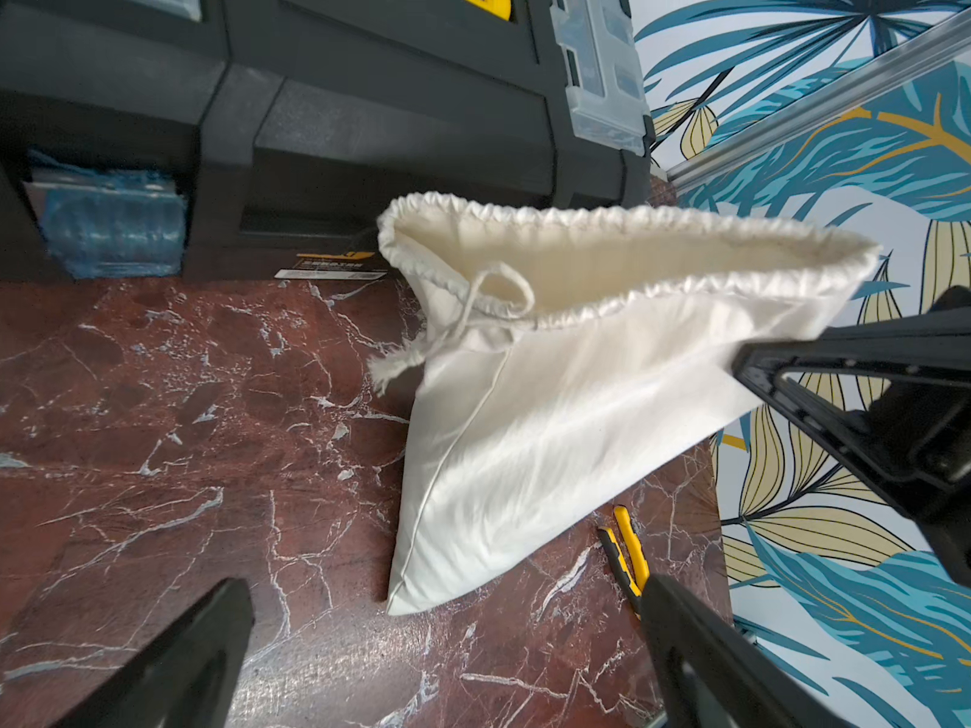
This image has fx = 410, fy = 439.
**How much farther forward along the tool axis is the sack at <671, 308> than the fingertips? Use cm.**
About 9.4cm along the axis.

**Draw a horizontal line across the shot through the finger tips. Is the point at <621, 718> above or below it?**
The point at <621, 718> appears below the finger tips in the shot.

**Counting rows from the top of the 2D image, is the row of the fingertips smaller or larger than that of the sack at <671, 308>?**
The row number is larger for the fingertips.

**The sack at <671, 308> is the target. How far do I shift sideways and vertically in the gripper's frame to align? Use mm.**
Move 91mm right and 31mm up.

